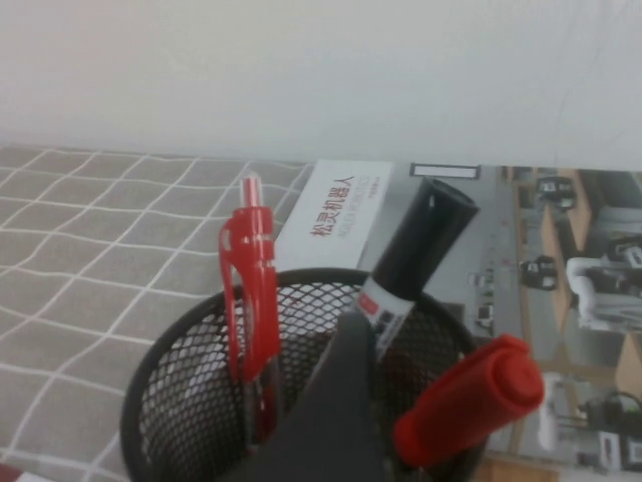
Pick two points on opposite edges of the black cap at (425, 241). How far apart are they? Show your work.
Actual size ≈ 1.4 cm
Opposite edges: (400, 228), (446, 253)
Size in the image = √((446 - 400)² + (253 - 228)²) = 52 px
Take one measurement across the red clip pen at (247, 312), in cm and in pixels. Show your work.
Actual size ≈ 1.5 cm
Opposite edges: (227, 314), (277, 311)
Size in the image = √((277 - 227)² + (314 - 311)²) = 50 px
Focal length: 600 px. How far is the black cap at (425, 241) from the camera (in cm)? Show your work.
Depth = focal length · actual size / size in the image = 600 · 1.4 / 52 = 16.2 cm
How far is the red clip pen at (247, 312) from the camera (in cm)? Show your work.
Depth = focal length · actual size / size in the image = 600 · 1.5 / 50 = 18.0 cm
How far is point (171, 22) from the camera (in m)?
0.45
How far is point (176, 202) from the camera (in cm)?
44.0
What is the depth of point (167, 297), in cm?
34.8
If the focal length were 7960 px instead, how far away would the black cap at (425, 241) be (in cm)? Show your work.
Depth = focal length · actual size / size in the image = 7960 · 1.4 / 52 = 214.3 cm
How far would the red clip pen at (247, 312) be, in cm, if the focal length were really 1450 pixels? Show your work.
Depth = focal length · actual size / size in the image = 1450 · 1.5 / 50 = 43.5 cm
